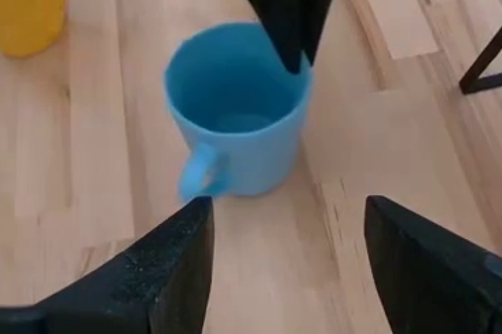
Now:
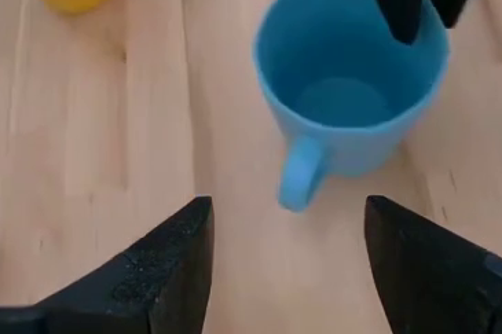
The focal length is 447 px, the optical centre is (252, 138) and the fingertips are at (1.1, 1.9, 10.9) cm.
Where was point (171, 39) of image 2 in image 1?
[110, 77]
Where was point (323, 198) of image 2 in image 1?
[239, 205]
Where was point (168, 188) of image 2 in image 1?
[109, 206]
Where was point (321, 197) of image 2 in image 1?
[237, 204]
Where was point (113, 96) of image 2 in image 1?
[58, 129]
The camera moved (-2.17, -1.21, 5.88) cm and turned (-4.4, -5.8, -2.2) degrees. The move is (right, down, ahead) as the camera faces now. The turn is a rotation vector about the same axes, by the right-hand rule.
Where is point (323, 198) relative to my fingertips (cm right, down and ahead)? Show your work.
In image 1: (239, 205)
Lens distortion: small
Corrected for the turn = (239, 205) rotated by (4.4, 5.8, 2.2) degrees = (282, 171)
Parallax in x = 282 − 323 = -41 px
Pixels from centre = 282 − 252 = 30 px
Depth = (focal length × move right − pixels from centre × move ahead) / parallax = (447 × (-2.17) − 30 × 5.88) / (-41) = (-969.99 − 176.4) / (-41) = -1146.39 / (-41) = 28.0 cm
Right of the camera = (x − centre x) × depth / focal length = (323 − 252) × 28.0 / 447 = 4.4 cm
Down from the camera = (y − centre y) × depth / focal length = (198 − 138) × 28.0 / 447 = 3.8 cm
Offset = (right, down, depth) − fingertips = (4.4, 3.8, 28.0) − (1.1, 1.9, 10.9) = (3.3, 1.9, 17.1) cm
Between the fingers? no
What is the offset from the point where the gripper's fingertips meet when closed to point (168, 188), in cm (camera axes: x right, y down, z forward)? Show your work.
In image 1: (109, 206)
Lens distortion: small
Corrected for the turn = (109, 206) rotated by (4.4, 5.8, 2.2) degrees = (157, 165)
Parallax in y = 165 − 188 = -23 px
Pixels from centre = 165 − 138 = 27 px
Depth = (focal length × move down − pixels from centre × move ahead) / parallax = (447 × (-1.21) − 27 × 5.88) / (-23) = (-540.87 − 158.76) / (-23) = -699.63 / (-23) = 30.4 cm
Right of the camera = (x − centre x) × depth / focal length = (168 − 252) × 30.4 / 447 = -5.7 cm
Down from the camera = (y − centre y) × depth / focal length = (188 − 138) × 30.4 / 447 = 3.4 cm
Offset = (right, down, depth) − fingertips = (-5.7, 3.4, 30.4) − (1.1, 1.9, 10.9) = (-6.8, 1.5, 19.5) cm
Between the fingers? no
